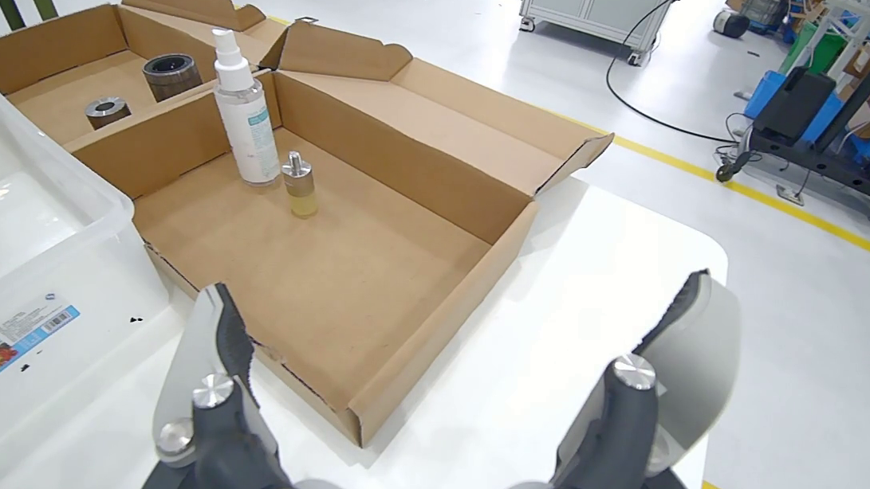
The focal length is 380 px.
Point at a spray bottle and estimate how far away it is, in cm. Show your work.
Position in the image: (248, 126)
Endpoints: (223, 28), (262, 185)
Size in the image = sqrt((262 - 223)^2 + (185 - 28)^2) = 162 px
Real size: about 14.2 cm
Distance = focal length * real size / size in the image = 380 * 14.2 / 162 = 33.3 cm
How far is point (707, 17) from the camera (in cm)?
349.3
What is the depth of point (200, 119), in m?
0.374
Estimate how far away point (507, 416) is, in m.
0.269
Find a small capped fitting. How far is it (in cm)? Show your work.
Position in the image: (302, 190)
Endpoints: (291, 151), (308, 217)
Size in the image = sqrt((308 - 291)^2 + (217 - 151)^2) = 68 px
Real size: about 6.3 cm
Distance = focal length * real size / size in the image = 380 * 6.3 / 68 = 35.2 cm
